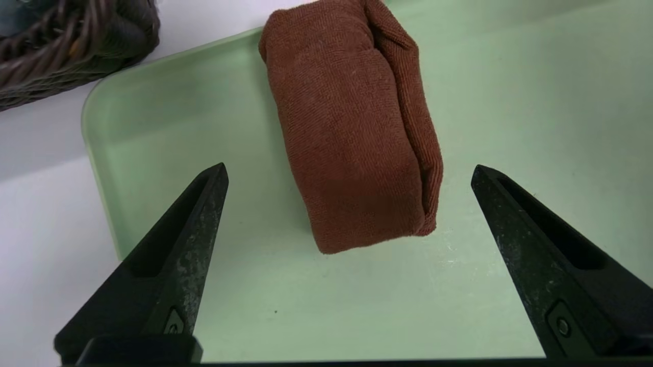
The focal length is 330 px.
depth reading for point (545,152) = 20.9 centimeters
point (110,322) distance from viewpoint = 6.2 centimeters
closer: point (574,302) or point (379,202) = Point (574,302)
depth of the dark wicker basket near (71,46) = 12.8 centimeters
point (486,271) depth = 21.3 centimeters
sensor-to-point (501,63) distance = 21.0 centimeters
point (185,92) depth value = 22.4 centimeters
